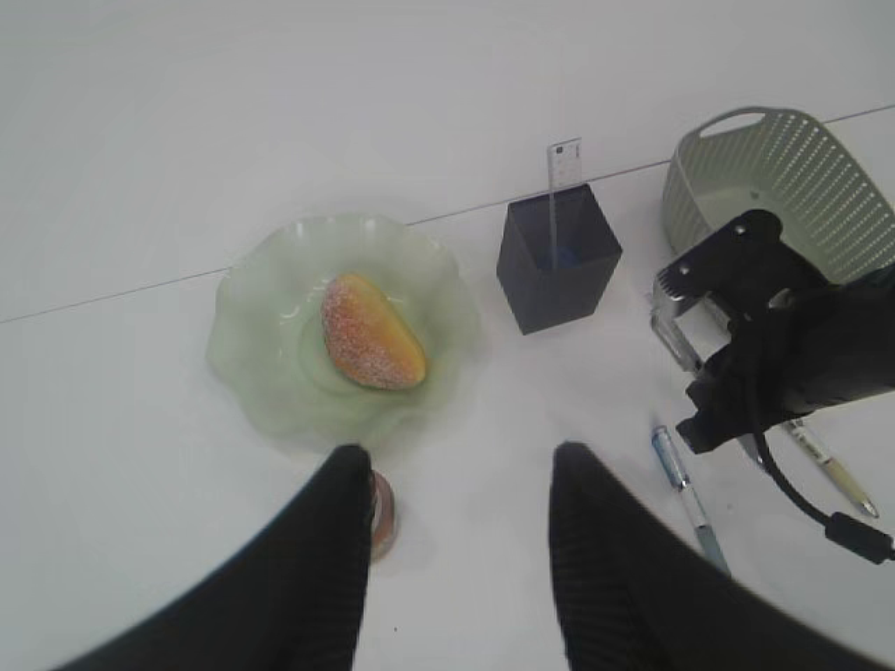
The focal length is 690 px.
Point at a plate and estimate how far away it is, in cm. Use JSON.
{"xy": [269, 355], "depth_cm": 59.4}
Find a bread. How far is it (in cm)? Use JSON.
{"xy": [371, 345], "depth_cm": 54.8}
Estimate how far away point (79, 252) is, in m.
0.656
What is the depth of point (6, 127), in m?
0.724
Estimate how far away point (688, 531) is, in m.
0.549
